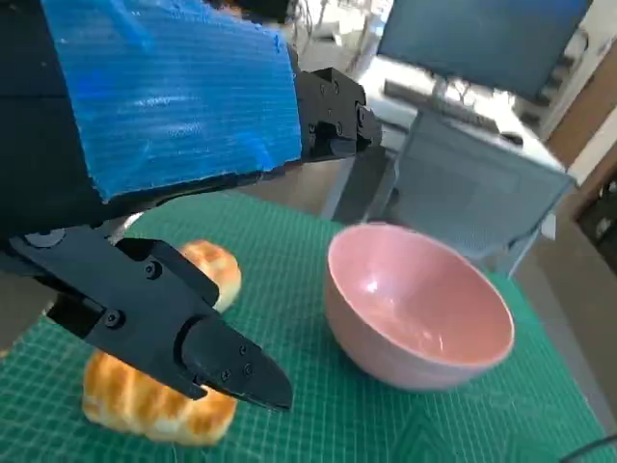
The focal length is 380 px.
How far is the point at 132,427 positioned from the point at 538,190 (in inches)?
41.95

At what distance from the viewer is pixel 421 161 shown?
3.687 feet

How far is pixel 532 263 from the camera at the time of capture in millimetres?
2217

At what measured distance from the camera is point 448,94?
4.736 feet

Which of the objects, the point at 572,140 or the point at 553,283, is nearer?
the point at 553,283

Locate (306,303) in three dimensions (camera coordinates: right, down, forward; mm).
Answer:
(-2, 80, 439)

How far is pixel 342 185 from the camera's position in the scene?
1.678 m

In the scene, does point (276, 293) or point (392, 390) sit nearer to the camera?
point (392, 390)

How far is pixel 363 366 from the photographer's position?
31.3cm

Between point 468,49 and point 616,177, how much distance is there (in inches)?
91.21

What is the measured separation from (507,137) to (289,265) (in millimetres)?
1084

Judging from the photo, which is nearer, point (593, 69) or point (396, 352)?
point (396, 352)

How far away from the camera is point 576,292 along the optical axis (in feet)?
6.840

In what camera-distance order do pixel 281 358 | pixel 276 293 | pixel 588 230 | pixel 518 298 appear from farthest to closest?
pixel 588 230, pixel 518 298, pixel 276 293, pixel 281 358

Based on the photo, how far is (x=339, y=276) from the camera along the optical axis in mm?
433

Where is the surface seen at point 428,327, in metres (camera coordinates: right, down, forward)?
(0.140, 0.108, 0.435)

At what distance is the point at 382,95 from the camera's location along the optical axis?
122.5 centimetres

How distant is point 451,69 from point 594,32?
3.197m

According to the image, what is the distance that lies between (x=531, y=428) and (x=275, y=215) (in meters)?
0.408

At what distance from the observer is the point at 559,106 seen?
3.608m

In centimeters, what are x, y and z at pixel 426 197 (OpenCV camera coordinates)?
(36.8, -11.3, 116.8)

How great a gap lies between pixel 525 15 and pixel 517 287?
94.5 centimetres

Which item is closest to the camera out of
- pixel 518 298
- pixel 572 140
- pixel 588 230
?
pixel 518 298
